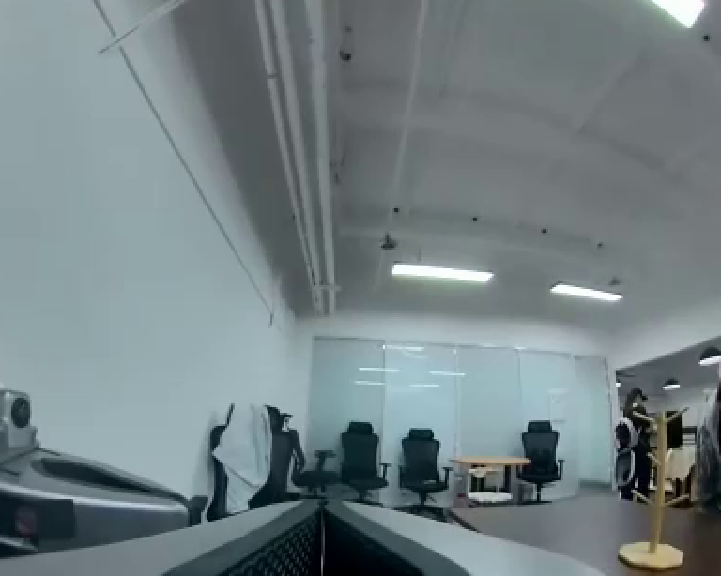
Q1. Which sits in front relative to the camera, point 310,434 or point 466,488?
A1. point 466,488

Q2. Work out how far point 582,263 is from the camera's viewpoint. Give it in meters. Digits only.
A2. 3.97

Q3. am i right that point 190,447 is further from camera than point 367,139
A3. No.

